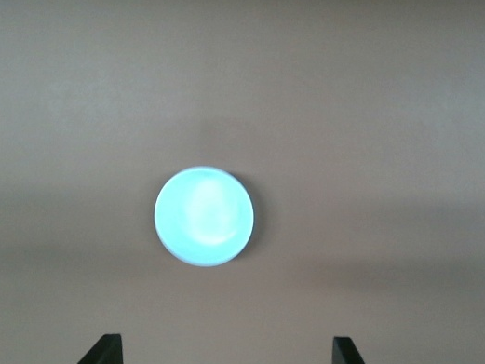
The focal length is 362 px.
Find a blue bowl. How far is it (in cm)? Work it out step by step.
Location: (204, 216)
Endpoints: (154, 216), (254, 216)
Size in pixels = 254 − 154 = 100 px
Real size ≈ 12.2 cm
Distance = focal length × real size ÷ size in pixels = 362 × 12.2 ÷ 100 = 44.2 cm
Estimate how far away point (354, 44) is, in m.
0.42
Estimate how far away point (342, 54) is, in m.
0.43
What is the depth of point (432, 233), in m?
0.46
